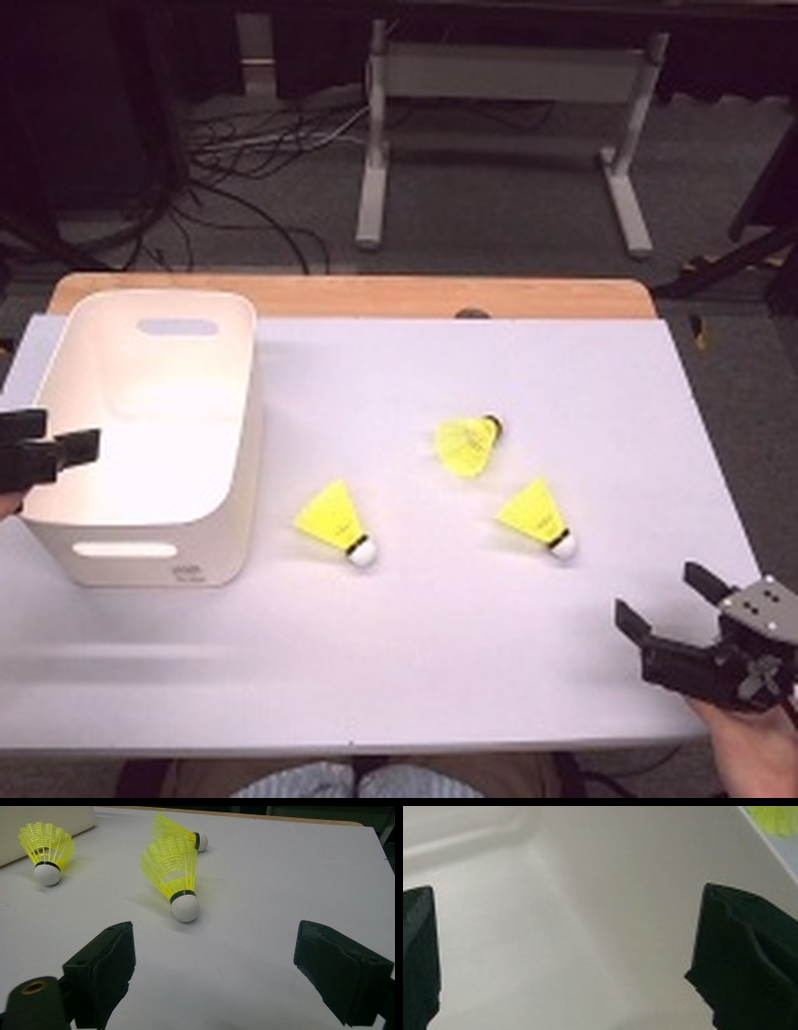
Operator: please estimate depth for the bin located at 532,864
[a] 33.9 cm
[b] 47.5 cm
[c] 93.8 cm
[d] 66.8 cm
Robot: a
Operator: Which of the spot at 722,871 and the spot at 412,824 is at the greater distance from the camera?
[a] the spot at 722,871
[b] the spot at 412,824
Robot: b
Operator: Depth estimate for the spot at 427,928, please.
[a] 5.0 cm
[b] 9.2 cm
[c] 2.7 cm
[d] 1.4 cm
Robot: b
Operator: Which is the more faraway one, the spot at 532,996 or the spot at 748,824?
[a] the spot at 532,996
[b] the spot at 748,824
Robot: a
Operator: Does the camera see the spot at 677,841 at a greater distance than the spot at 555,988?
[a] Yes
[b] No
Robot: b
